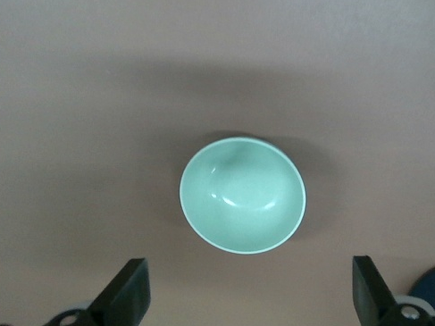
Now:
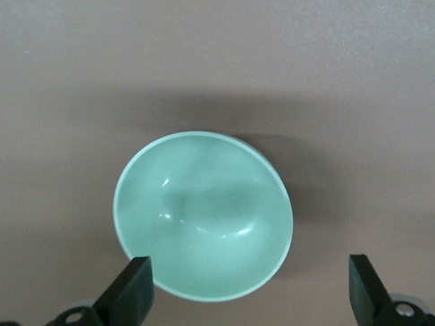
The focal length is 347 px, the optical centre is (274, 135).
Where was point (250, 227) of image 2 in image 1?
[271, 204]
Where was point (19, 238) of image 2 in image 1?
[97, 208]
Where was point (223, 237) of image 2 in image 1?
[251, 210]
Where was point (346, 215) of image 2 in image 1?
[340, 196]
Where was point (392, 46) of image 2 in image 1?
[377, 79]
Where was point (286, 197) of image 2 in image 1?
[300, 182]
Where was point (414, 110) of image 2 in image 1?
[391, 124]
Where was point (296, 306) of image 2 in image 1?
[302, 260]
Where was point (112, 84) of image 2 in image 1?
[173, 98]
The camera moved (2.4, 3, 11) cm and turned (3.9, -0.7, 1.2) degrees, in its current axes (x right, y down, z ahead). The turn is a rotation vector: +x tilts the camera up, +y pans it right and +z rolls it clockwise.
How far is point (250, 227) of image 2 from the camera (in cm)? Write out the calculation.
In image 1: (271, 204)
Lens distortion: small
With the camera's turn undone = (271, 204) rotated by (-3.9, 0.7, -1.2) degrees = (277, 229)
Parallax in x = 277 - 250 = 27 px
Pixels from centre = 277 - 274 = 3 px
Depth = (focal length * move right - pixels from centre * move ahead) / parallax = (347 * 2.4 - 3 * 11) / 27 = (832.8 - 33) / 27 = 799.8 / 27 = 29.6 cm
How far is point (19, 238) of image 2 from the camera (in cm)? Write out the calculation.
In image 1: (97, 208)
Lens distortion: small
With the camera's turn undone = (97, 208) rotated by (-3.9, 0.7, -1.2) degrees = (101, 236)
Parallax in x = 101 - 19 = 82 px
Pixels from centre = 101 - 274 = -173 px
Depth = (focal length * move right - pixels from centre * move ahead) / parallax = (347 * 2.4 - (-173) * 11) / 82 = (832.8 - (-1903)) / 82 = 2735.8 / 82 = 33.4 cm
